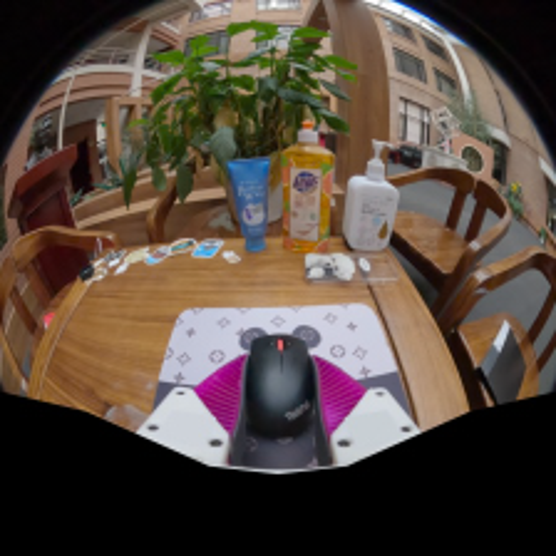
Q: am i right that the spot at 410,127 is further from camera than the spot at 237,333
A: Yes.
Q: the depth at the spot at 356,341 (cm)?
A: 22.9 cm.
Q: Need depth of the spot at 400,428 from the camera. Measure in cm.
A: 6.3 cm.
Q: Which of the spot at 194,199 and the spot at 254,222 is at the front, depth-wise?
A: The spot at 254,222.
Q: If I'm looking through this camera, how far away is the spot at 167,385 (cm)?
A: 18.5 cm.
